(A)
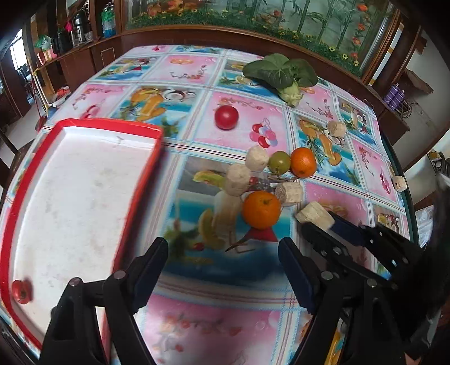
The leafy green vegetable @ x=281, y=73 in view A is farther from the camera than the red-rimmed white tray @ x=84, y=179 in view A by 8.2 centimeters.
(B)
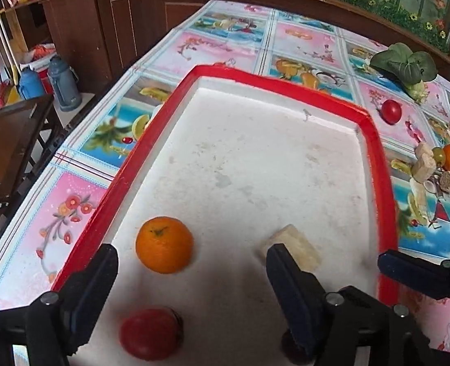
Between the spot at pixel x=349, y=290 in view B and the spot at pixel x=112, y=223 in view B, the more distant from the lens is the spot at pixel x=112, y=223 in view B.
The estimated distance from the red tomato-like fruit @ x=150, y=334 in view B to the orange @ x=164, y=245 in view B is 4.9 centimeters.
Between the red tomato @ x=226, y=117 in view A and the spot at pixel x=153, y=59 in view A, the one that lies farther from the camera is the spot at pixel x=153, y=59 in view A.
